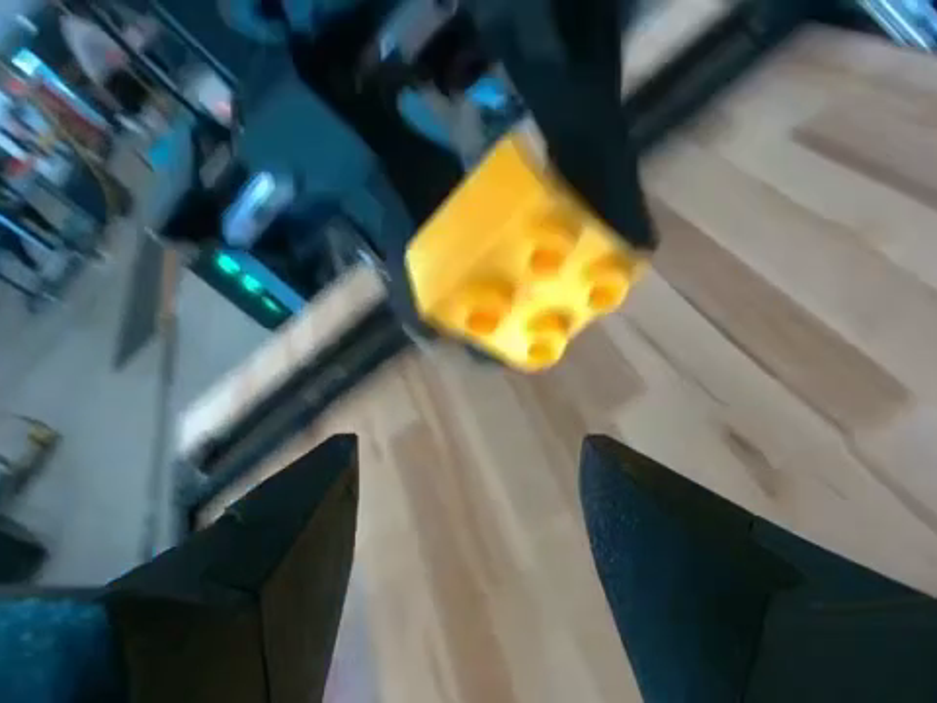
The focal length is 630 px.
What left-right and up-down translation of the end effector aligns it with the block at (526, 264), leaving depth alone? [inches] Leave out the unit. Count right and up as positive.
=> (+0.3, +1.3)
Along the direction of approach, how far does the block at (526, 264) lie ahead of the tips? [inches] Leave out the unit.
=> 0.6
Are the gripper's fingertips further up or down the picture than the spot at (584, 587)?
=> up
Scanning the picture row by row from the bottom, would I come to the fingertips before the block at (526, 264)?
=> yes
